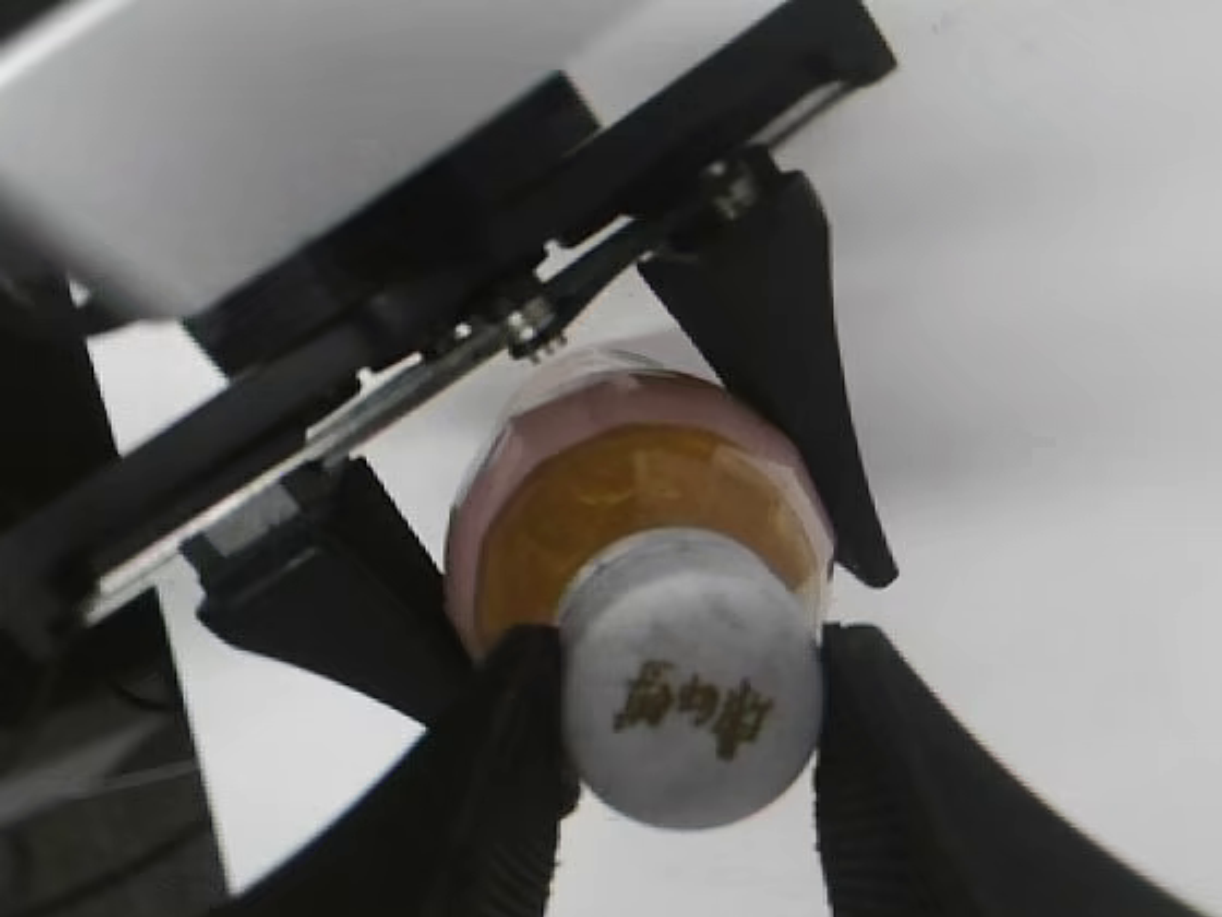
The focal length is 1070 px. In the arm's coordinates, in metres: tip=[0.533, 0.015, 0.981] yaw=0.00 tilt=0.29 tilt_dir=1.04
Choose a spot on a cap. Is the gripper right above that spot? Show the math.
Cap: at (688, 704)
Spot straight below the gripper: (693, 709)
Offset right in the image ≈ -0.002 m
Offset up in the image ≈ 0.003 m
Image right, in the arm's axes = (cos(yaw), sin(yaw)) = (cos(0.00), sin(0.00)) = (1.000, 0.000)
Image up, in the arm's axes = (-sin(yaw), cos(yaw)) = (0.000, 1.000)
Move = offset right · image right + offset up · image up = -0.002 · (1.000, 0.000) + 0.003 · (0.000, 1.000) = (-0.002, 0.003) m
Goal = tip + move = (0.533, 0.015) + (-0.002, 0.003) = (0.531, 0.018) m
Distance to move = √((-0.002)² + 0.003²) = 0.004 m
Lined up (within 0.02 m)? 0.004 < 0.02, so yes
